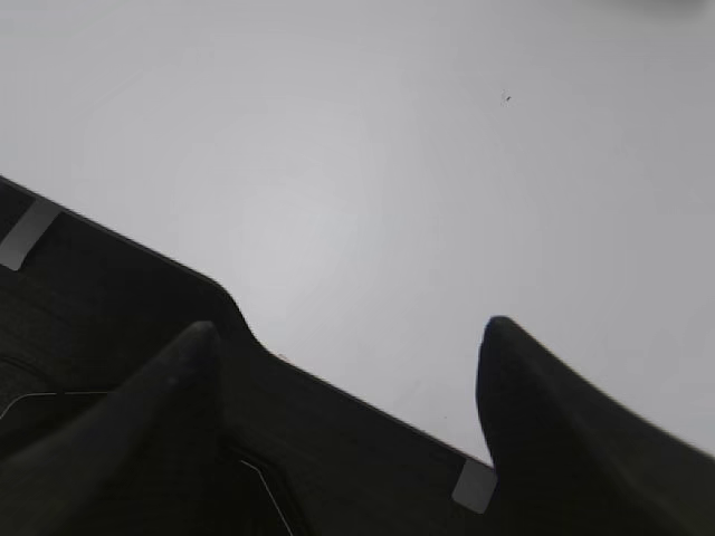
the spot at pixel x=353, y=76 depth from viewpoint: 39.2 centimeters.
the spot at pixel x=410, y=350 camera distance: 31.6 centimeters.
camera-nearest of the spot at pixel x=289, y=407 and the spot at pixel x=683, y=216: The spot at pixel x=683, y=216.
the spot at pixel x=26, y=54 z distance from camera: 39.3 centimeters.
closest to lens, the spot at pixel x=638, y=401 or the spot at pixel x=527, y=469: The spot at pixel x=527, y=469.
